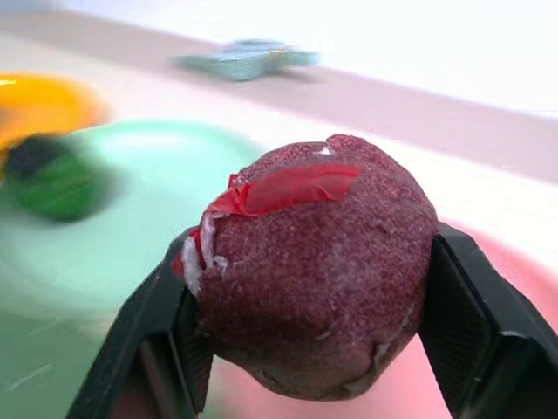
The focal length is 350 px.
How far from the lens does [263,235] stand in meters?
0.07

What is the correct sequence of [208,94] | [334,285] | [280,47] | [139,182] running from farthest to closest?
[280,47], [208,94], [139,182], [334,285]

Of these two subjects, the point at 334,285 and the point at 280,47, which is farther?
the point at 280,47

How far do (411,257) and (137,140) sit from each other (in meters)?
0.28

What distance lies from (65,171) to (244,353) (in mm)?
196

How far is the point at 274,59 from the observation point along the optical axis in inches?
18.95

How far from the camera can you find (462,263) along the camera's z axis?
0.07 metres

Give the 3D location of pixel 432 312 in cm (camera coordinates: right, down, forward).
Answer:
(3.3, 2.2, 7.2)

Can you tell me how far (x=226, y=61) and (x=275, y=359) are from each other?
47.0 centimetres

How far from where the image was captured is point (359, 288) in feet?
0.20

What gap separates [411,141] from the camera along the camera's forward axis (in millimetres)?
370

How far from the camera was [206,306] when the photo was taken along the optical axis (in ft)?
0.21

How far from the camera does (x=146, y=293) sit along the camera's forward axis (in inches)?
2.54

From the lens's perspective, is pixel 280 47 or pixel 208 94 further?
pixel 280 47

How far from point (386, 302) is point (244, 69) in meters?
0.47

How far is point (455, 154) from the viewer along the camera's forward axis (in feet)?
1.16

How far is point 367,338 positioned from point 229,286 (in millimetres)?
27

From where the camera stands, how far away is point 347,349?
2.43 inches

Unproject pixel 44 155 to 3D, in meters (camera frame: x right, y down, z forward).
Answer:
(-0.140, -0.032, 0.208)

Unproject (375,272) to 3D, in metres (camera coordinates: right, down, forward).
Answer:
(0.019, 0.012, 0.064)

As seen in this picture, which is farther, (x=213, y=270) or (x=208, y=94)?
(x=208, y=94)

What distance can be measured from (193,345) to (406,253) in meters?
0.04

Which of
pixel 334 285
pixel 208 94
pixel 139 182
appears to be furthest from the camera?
pixel 208 94
